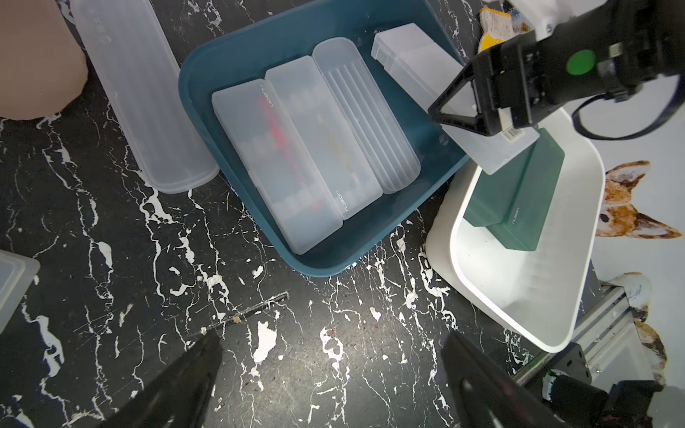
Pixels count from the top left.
The distance of point [63, 248] from the blue box at [374, 238] is about 11.9 inches.
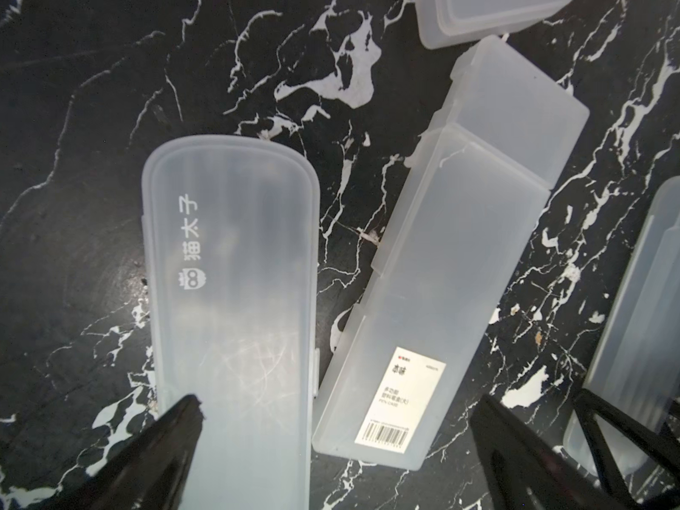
The distance of point [370, 433] from the owl logo at [193, 279] is about 4.6 inches.
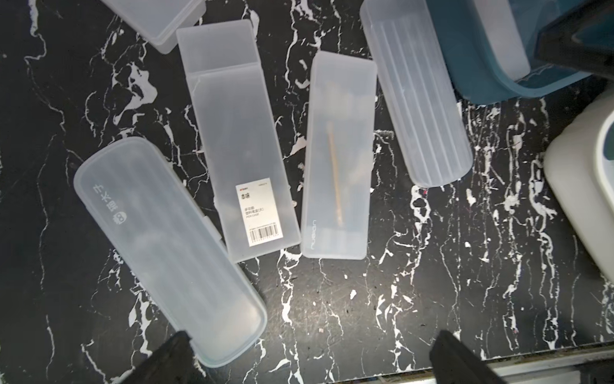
The distance of the ribbed case at [414, 87] from the barcode case at [238, 142] is about 8.0 inches.
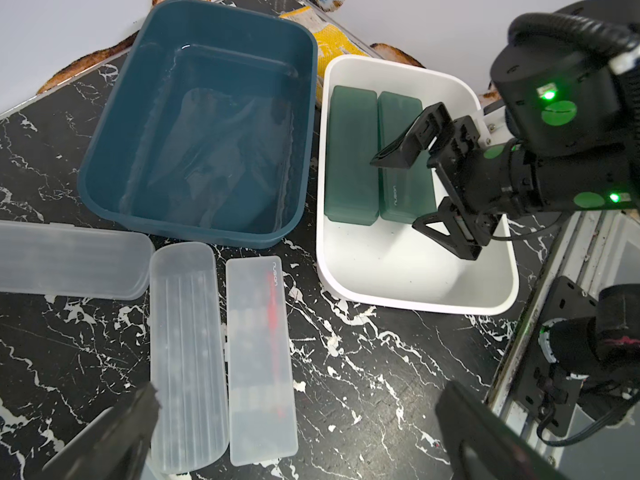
The distance of the white box at [382, 264] from point [442, 463] is about 8.6 inches.
